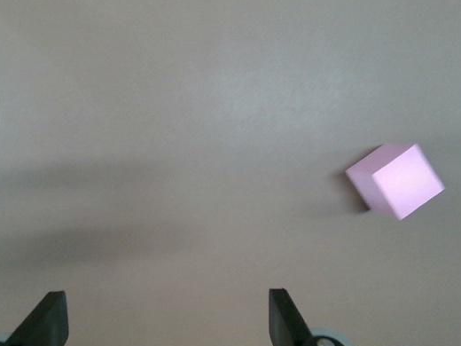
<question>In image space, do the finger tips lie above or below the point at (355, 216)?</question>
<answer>below</answer>
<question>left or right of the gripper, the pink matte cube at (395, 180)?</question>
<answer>right</answer>
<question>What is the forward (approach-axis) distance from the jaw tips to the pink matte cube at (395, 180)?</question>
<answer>211 mm</answer>
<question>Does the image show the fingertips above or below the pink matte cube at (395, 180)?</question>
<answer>below</answer>
